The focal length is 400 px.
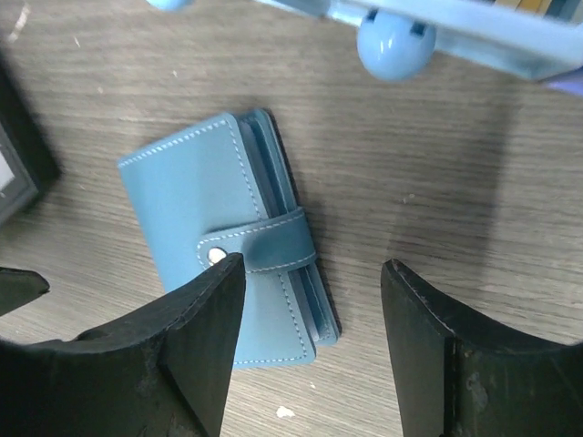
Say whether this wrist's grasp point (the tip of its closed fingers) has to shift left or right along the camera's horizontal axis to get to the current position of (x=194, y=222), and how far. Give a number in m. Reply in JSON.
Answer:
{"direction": "left", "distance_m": 0.048}

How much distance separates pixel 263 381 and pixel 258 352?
0.043 metres

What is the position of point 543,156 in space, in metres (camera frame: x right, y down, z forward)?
(0.080, -0.020, 0.118)

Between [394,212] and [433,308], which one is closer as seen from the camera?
[433,308]

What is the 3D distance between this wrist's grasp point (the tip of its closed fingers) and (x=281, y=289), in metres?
0.017

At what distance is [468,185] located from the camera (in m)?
0.131

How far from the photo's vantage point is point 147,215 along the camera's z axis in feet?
0.596

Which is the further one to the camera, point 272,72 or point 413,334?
point 272,72

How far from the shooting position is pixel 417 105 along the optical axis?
132 millimetres

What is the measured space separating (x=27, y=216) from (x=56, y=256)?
0.031m

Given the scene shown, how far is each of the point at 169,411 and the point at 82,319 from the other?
0.709ft

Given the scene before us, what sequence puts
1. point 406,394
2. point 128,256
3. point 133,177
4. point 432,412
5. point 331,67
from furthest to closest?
1. point 128,256
2. point 133,177
3. point 331,67
4. point 406,394
5. point 432,412

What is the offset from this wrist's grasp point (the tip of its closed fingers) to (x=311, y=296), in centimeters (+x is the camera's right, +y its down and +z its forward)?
(0.0, 1.5, 1.4)

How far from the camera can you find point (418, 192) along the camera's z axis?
0.140 m

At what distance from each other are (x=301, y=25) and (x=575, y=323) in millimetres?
143

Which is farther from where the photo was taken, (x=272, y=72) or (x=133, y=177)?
(x=133, y=177)

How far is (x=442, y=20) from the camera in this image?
57 mm

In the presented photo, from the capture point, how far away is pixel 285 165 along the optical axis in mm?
162

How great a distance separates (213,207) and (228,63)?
5.9 centimetres

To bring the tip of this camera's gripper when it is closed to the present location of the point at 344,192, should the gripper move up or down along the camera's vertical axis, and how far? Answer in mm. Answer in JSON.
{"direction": "up", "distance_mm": 27}

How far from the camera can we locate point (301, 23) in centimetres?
14.3

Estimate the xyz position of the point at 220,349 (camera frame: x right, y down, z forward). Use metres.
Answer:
(-0.020, 0.037, 0.113)

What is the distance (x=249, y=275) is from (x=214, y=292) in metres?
0.052

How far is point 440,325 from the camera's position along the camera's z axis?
7.9cm

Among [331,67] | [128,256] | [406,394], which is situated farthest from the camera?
[128,256]

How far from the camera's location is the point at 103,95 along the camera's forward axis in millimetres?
199

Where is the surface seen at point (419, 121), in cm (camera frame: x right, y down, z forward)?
(4.4, -3.4, 13.3)
